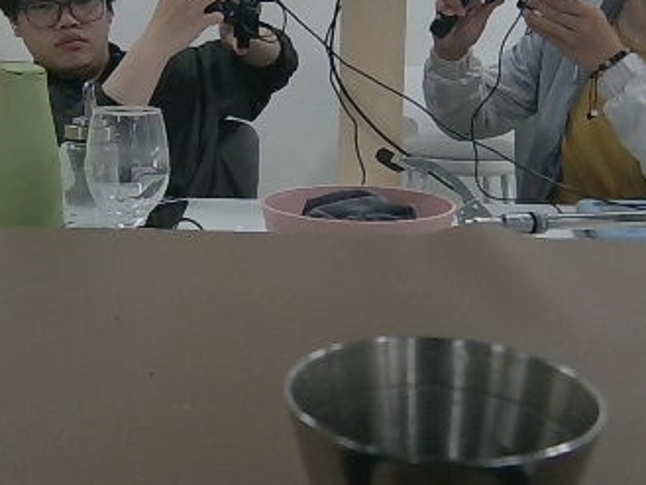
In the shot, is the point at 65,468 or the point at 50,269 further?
the point at 50,269

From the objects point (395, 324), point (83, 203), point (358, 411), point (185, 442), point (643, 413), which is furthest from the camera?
point (83, 203)

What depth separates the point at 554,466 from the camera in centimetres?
12.5

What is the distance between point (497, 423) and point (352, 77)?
1.19m

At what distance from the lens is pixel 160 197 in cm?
85.2

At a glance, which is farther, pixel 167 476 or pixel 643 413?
pixel 643 413

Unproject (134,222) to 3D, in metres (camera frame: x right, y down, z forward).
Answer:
(-0.175, -0.018, 0.841)

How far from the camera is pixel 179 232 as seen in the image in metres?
0.75

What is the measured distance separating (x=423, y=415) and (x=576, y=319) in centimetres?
41.4

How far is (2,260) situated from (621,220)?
68.1cm

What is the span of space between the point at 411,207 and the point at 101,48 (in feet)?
2.57

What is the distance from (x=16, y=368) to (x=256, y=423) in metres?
0.14

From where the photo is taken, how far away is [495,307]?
1.876 feet

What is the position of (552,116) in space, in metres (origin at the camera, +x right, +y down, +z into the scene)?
(0.415, -0.228, 1.654)

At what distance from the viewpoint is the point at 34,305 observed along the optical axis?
21.84 inches

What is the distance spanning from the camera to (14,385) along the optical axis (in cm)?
43.4

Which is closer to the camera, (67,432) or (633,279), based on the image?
(67,432)

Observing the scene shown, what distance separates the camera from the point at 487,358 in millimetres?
156

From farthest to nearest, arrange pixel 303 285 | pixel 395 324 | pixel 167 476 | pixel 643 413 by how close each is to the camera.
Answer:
pixel 303 285
pixel 395 324
pixel 643 413
pixel 167 476

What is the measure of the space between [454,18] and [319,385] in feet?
4.38

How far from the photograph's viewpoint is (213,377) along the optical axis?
17.65 inches

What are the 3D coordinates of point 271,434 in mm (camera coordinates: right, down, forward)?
(-22, 81, 390)

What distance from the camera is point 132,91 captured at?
1430 mm
